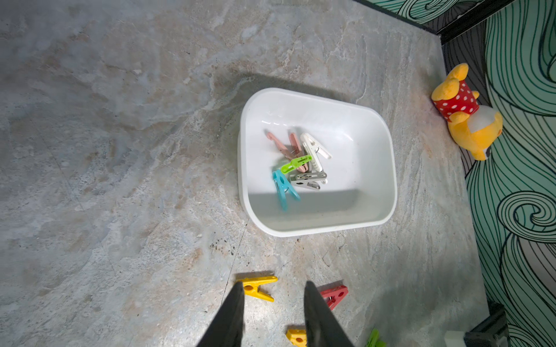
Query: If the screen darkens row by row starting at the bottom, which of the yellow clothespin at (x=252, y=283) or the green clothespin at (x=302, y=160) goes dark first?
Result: The yellow clothespin
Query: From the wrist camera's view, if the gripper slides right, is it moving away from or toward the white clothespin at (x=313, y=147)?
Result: Toward
